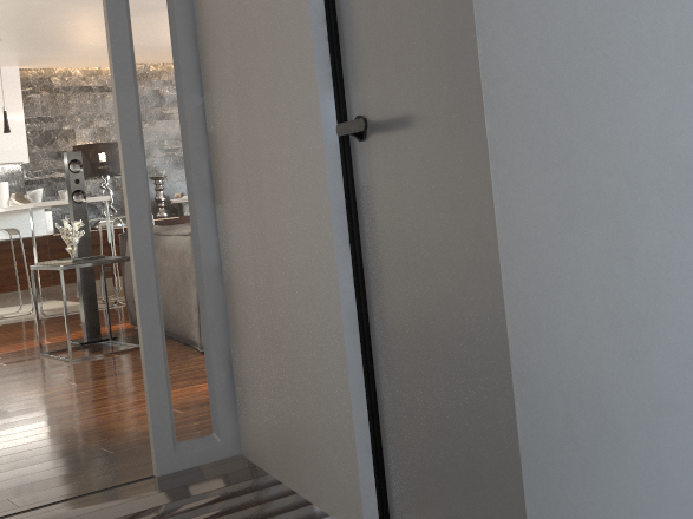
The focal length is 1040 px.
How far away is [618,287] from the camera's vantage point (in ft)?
3.69

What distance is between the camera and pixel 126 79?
334cm

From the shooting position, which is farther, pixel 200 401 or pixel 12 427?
pixel 12 427

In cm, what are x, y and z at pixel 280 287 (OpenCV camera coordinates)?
(-18, 7, 292)

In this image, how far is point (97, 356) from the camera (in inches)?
254

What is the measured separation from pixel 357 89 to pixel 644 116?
138 cm

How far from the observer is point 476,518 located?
2.07m

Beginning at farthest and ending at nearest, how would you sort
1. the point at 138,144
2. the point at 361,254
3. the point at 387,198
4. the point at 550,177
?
the point at 138,144 > the point at 361,254 > the point at 387,198 > the point at 550,177

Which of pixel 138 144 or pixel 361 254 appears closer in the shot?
pixel 361 254

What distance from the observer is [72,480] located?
3508mm

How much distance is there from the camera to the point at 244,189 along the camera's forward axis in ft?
10.3

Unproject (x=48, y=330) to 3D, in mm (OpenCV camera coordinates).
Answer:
(-2222, 526, 8334)

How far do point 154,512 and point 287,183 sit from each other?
39.3 inches

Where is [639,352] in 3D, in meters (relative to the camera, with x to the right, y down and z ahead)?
(0.32, 0.10, 1.11)

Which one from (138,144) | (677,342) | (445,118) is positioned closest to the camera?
(677,342)

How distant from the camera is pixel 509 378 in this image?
1.88 m

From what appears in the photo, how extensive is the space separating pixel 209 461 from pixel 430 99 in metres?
1.85

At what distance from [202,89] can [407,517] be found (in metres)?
1.68

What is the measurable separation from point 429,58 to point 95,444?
250 centimetres

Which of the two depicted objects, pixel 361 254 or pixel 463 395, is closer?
pixel 463 395

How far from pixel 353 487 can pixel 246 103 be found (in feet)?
3.73

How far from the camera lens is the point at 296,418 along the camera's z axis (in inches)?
115

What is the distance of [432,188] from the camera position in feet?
6.79
